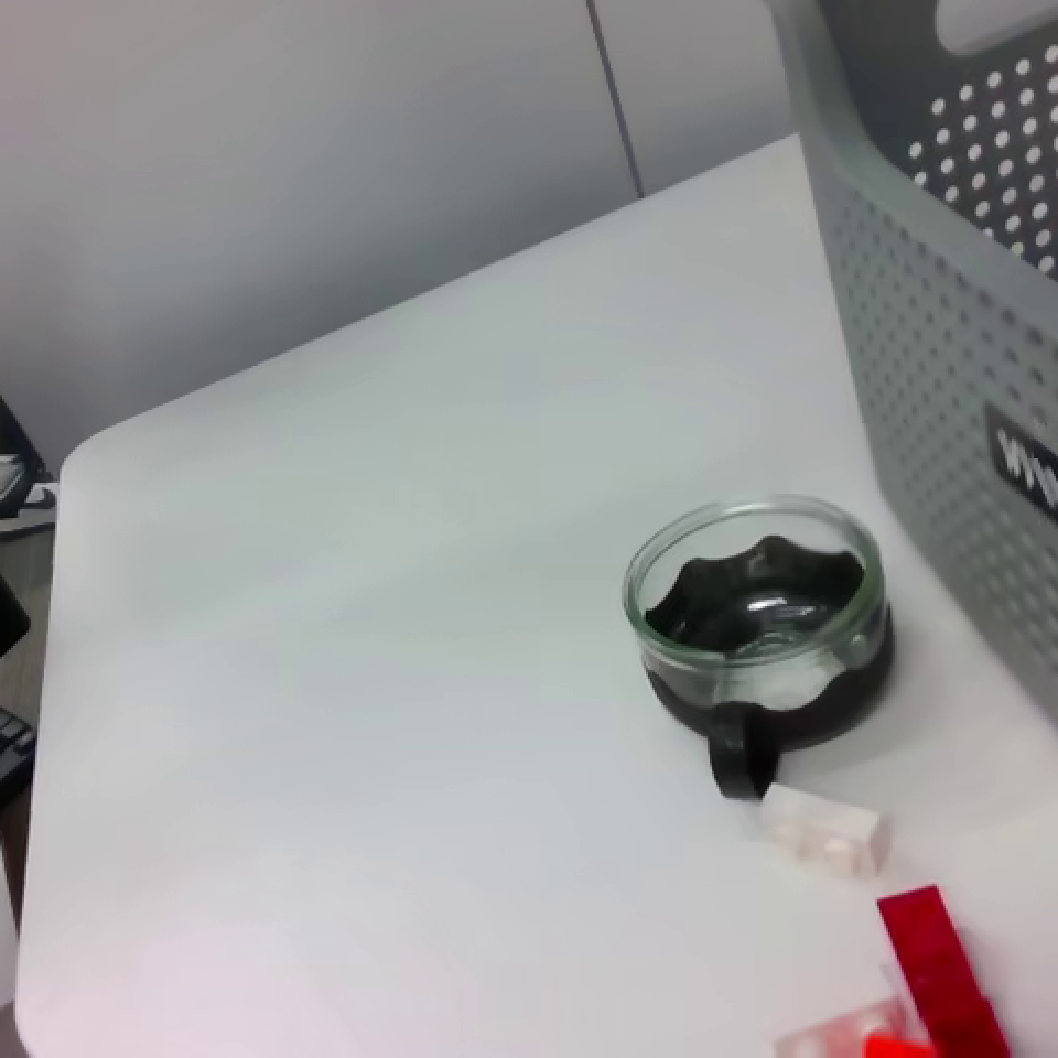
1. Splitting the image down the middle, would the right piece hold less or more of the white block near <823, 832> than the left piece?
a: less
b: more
b
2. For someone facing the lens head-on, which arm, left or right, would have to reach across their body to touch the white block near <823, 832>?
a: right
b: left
a
